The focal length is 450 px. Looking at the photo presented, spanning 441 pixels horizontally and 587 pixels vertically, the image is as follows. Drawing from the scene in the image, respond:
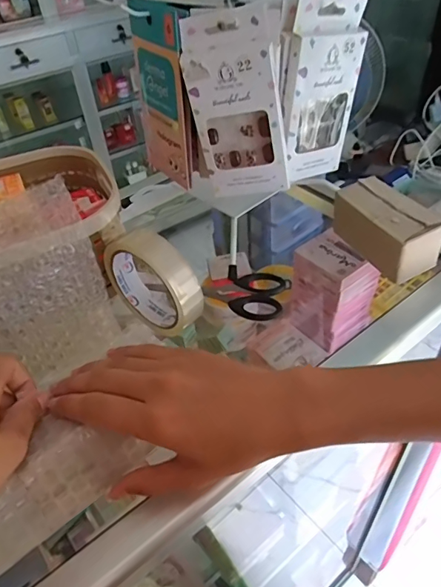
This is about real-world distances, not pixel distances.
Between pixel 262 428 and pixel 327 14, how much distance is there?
31.0 cm

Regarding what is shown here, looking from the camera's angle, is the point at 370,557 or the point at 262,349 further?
the point at 370,557

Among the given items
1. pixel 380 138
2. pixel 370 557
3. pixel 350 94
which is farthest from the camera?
pixel 380 138

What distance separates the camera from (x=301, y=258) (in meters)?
0.56

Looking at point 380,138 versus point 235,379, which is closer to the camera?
point 235,379

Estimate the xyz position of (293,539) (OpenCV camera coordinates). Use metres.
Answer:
(0.192, 0.651, 1.210)

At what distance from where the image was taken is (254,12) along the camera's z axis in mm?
320

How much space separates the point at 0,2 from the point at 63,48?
0.889 ft

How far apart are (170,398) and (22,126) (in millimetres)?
1613

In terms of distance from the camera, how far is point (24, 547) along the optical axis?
0.26 meters

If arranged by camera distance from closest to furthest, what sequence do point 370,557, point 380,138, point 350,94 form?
point 350,94, point 370,557, point 380,138

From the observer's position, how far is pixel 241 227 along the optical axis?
763 millimetres

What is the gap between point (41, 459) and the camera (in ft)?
0.87

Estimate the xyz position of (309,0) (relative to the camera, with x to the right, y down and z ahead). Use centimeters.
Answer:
(6.5, -21.4, 33.1)

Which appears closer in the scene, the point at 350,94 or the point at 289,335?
the point at 350,94

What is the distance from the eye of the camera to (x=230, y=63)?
1.098ft

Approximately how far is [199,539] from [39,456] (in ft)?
3.52

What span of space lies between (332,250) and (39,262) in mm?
341

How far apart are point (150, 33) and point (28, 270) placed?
211 mm

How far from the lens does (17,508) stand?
255 millimetres

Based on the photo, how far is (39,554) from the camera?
15.39 inches

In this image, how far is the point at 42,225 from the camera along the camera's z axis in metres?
0.36

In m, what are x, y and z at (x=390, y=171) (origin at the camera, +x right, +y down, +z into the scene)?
(0.355, -0.255, 0.950)
